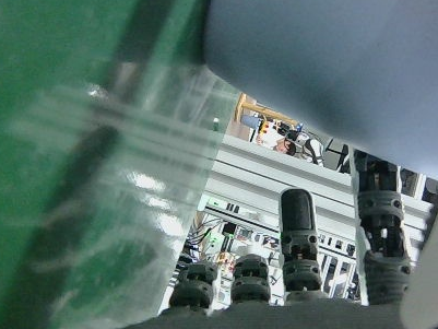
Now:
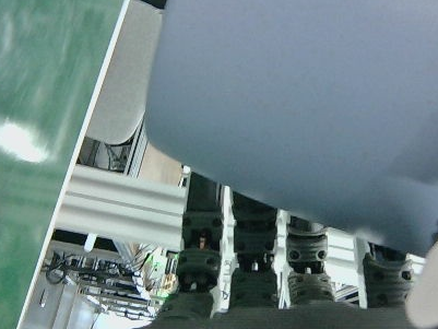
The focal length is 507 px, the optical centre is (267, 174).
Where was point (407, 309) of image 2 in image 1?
on the gripper
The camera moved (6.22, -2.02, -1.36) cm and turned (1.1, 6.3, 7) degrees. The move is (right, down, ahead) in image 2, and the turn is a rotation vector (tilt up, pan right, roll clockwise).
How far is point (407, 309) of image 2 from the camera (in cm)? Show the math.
Match in image 1: it moves with the camera, so can't triangulate
Depth ≈ 7.8 cm
